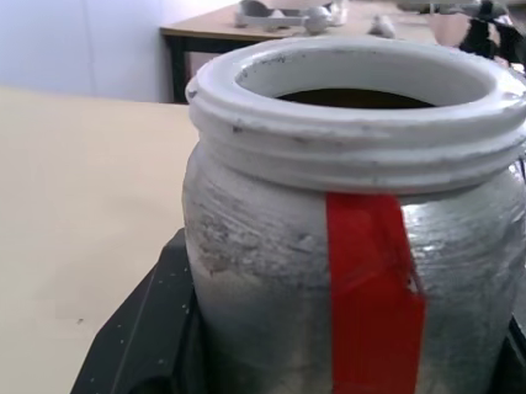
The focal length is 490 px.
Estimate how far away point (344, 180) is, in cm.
5.3
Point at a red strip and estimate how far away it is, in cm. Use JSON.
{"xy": [378, 299], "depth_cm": 5.4}
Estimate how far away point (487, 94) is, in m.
0.064
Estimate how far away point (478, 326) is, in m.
0.058
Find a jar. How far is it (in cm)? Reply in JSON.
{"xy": [356, 238], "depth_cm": 5.4}
